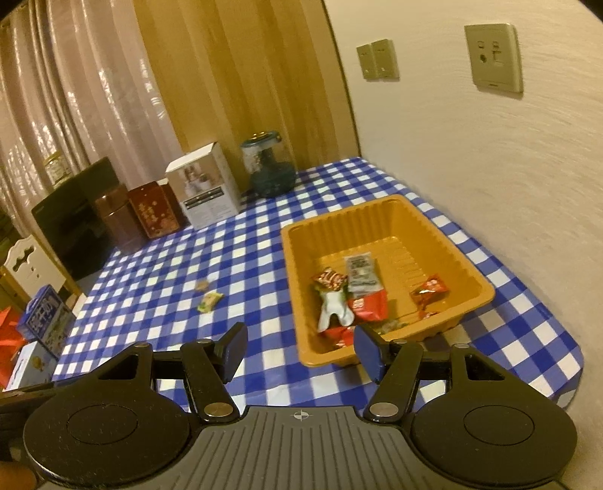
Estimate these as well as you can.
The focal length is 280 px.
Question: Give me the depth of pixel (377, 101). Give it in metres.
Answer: 0.571 m

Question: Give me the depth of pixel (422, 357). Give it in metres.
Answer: 0.080 m

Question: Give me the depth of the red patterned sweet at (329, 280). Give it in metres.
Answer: 0.409 m

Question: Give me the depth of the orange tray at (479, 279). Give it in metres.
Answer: 0.261 m

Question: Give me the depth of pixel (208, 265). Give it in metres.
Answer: 0.560 m

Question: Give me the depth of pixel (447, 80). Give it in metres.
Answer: 0.311 m

